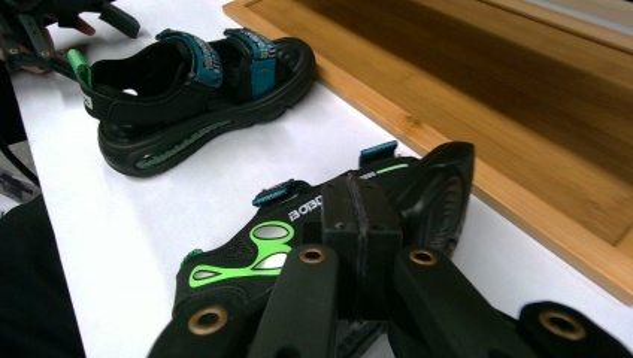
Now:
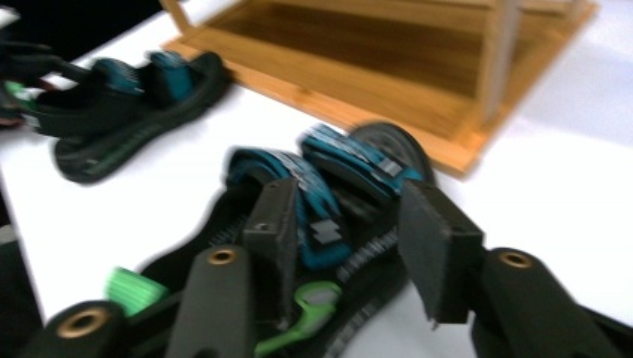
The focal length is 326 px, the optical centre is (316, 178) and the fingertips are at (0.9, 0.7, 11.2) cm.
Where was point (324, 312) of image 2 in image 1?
out of view
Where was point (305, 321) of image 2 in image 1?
out of view
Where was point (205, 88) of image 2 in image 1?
[288, 86]
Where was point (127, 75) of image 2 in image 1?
[209, 62]
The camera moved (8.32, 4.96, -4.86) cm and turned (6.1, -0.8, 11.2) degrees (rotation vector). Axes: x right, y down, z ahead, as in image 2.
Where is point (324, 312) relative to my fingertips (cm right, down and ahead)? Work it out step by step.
Match in image 1: out of view, so can't triangulate
Estimated depth ≈ 14.7 cm
Right of the camera = (x − centre x) × depth / focal length = (324 − 316) × 14.7 / 326 = 0.4 cm
Down from the camera = (y − centre y) × depth / focal length = (312 − 178) × 14.7 / 326 = 6.0 cm
From the fingertips = (right, down, depth) − fingertips = (0.4, 6.0, 14.7) − (0.9, 0.7, 11.2) = (-0.5, 5.3, 3.5) cm
Between the fingers? no
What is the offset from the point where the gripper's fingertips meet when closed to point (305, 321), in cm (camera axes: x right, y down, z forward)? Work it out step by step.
Match in image 1: out of view, so can't triangulate
Estimated depth ≈ 14.3 cm
Right of the camera = (x − centre x) × depth / focal length = (305 − 316) × 14.3 / 326 = -0.5 cm
Down from the camera = (y − centre y) × depth / focal length = (321 − 178) × 14.3 / 326 = 6.3 cm
From the fingertips = (right, down, depth) − fingertips = (-0.5, 6.3, 14.3) − (0.9, 0.7, 11.2) = (-1.4, 5.6, 3.1) cm
Between the fingers? no
